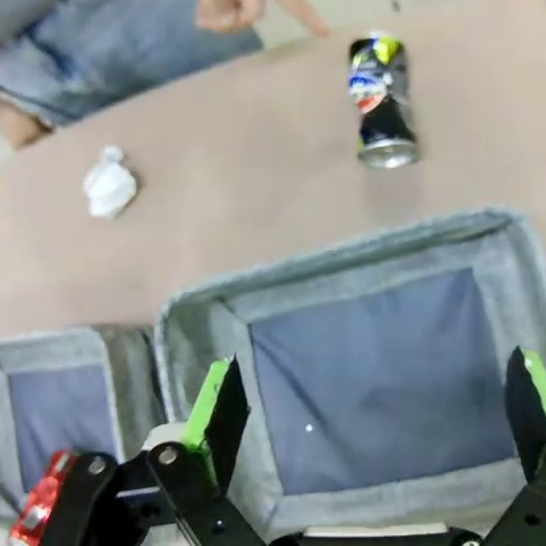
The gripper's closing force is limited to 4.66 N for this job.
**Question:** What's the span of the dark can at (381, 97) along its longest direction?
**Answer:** ~11.8cm

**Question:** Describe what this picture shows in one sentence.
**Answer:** A gripper with black and green fingers is over grey fabric bins beside a tabletop holding a dark can and a crumpled white item, with a person in jeans on the far side.

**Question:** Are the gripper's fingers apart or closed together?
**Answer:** The gripper's fingers are spread apart.

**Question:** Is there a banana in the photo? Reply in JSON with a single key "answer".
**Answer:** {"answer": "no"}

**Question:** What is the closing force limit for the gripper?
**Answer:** 4.66 N

